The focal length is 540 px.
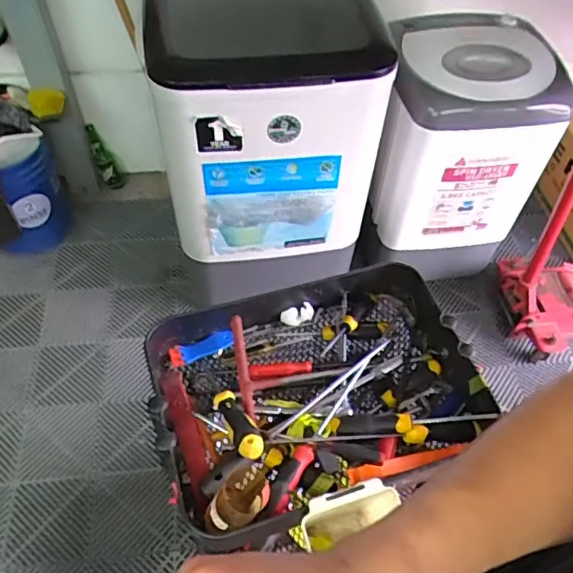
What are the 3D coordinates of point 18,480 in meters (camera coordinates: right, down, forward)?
(-0.672, 0.486, 1.357)

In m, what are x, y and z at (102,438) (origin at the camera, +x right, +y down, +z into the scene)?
(-0.487, 0.402, 1.431)

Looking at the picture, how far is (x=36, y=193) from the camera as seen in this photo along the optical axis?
161.6 cm

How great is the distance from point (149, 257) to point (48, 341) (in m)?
0.407

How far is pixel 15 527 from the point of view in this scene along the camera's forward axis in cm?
129.3

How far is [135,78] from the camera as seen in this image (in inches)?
65.55

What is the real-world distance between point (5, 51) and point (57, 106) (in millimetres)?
209

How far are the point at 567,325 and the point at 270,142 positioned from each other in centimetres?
105.0

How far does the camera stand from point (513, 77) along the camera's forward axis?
1.247 m

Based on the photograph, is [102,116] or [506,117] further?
[102,116]

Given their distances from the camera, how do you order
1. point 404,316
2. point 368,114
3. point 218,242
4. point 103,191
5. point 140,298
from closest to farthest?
point 404,316 < point 368,114 < point 218,242 < point 140,298 < point 103,191

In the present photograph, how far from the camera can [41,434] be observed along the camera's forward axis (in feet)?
4.706

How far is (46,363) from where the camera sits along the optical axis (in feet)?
5.094

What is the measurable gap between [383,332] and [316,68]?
523 mm

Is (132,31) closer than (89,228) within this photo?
Yes

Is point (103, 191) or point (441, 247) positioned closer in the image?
point (441, 247)

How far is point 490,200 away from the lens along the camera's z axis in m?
1.449

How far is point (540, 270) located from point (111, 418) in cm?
128.7

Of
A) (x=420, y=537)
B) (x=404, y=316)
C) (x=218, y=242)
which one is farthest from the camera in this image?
(x=218, y=242)

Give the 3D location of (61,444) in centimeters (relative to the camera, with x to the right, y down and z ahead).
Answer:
(-59.0, 41.3, 141.8)

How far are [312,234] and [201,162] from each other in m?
0.380

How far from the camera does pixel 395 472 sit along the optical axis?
0.677m

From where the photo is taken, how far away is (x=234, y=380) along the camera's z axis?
787 millimetres
